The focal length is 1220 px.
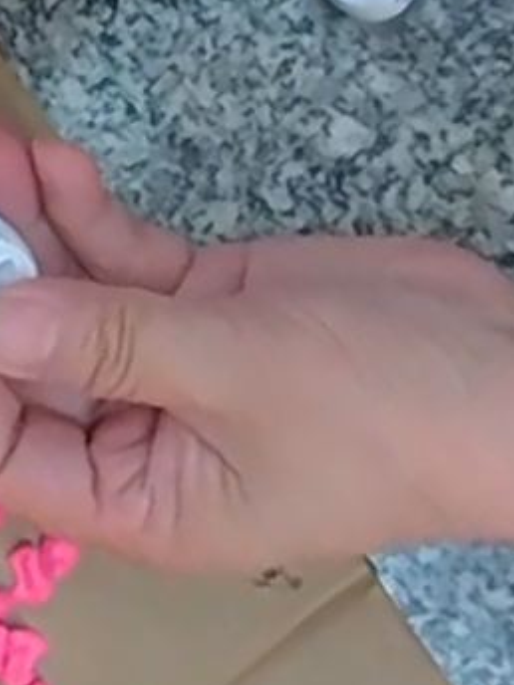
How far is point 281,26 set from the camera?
0.290 metres

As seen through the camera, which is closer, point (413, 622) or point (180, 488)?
point (180, 488)

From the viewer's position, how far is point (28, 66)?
0.283 metres

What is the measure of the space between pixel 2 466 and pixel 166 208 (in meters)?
0.077

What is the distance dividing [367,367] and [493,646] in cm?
9.1

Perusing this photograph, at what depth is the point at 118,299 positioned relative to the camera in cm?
22.3

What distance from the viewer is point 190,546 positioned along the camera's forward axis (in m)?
0.236

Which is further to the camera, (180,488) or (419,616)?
(419,616)

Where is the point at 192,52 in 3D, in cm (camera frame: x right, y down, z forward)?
(-1.5, -7.0, 28.8)

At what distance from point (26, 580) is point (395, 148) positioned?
129 millimetres

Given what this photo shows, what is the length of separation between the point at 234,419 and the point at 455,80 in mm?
117

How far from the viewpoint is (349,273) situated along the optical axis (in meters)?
0.246

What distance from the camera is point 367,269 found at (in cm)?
24.7

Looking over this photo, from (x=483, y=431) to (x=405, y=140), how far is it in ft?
0.290

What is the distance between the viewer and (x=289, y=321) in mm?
226

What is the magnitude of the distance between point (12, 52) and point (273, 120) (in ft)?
0.213

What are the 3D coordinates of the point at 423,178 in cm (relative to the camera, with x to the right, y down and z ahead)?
(3.9, -3.9, 29.1)

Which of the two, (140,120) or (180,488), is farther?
(140,120)

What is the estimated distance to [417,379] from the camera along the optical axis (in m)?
0.227

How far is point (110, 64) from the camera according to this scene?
28.6 centimetres

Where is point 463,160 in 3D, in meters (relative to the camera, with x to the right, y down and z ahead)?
(0.049, -0.044, 0.292)
